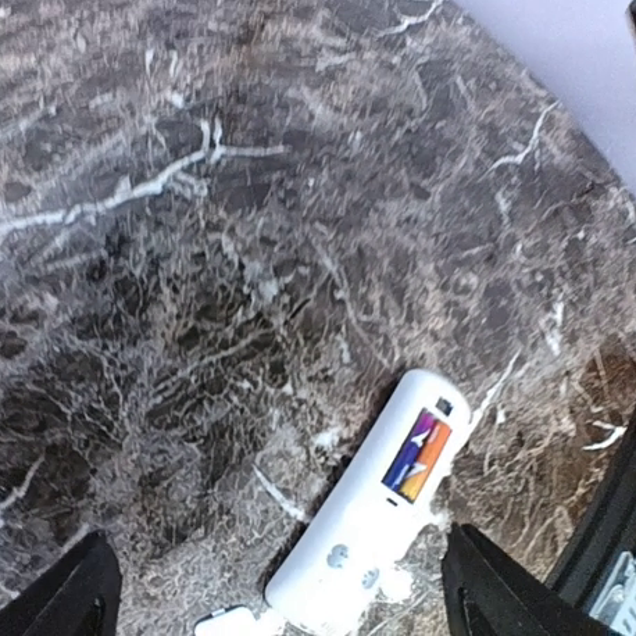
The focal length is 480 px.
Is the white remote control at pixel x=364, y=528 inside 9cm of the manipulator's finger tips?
No.

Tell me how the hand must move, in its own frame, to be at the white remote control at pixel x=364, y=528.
Right 3.8cm; down 8.3cm; forward 7.5cm.

